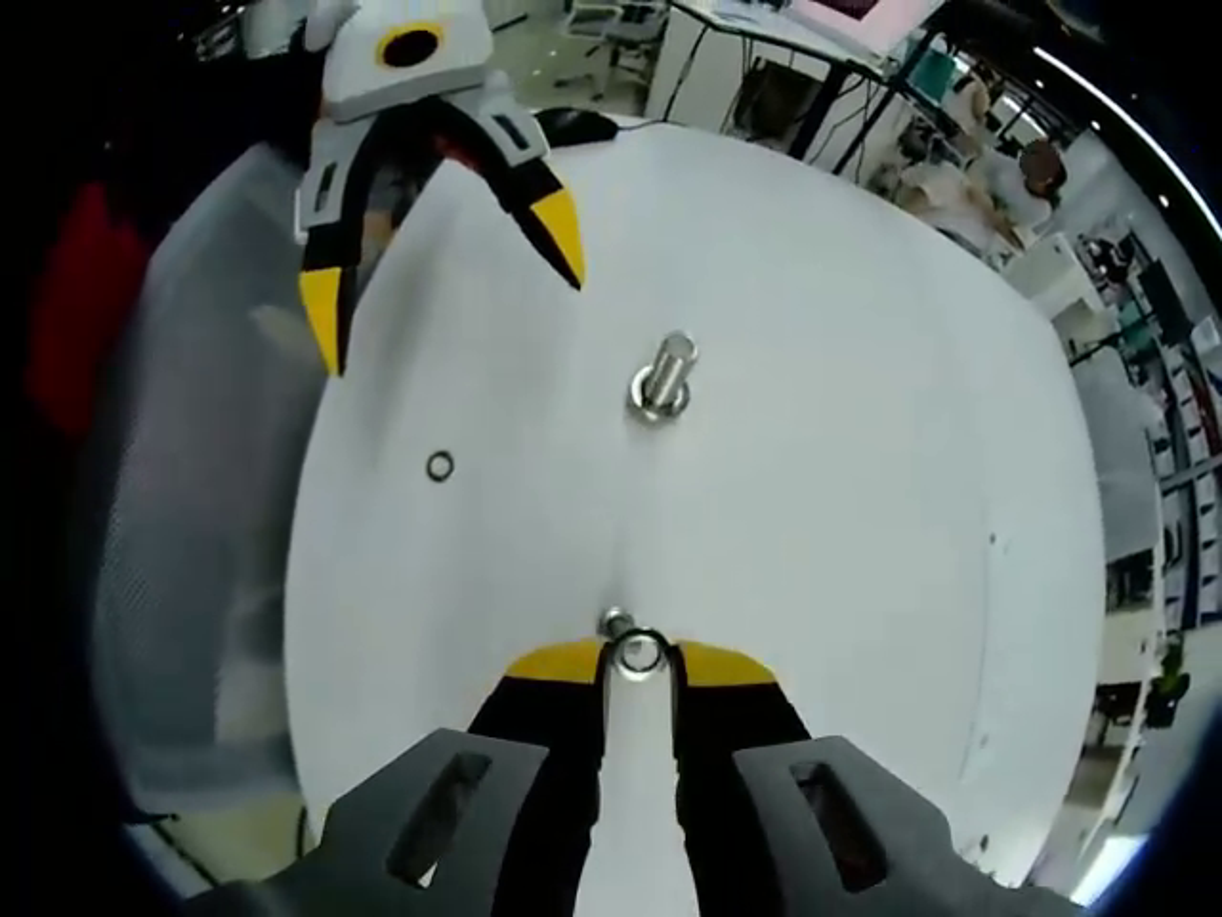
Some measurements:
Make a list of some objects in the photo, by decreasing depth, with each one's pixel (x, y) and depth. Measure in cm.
black computer mouse: [562, 127]; 30.8 cm
white desk: [779, 417]; 26.8 cm
silver metal bolt: [659, 390]; 22.2 cm

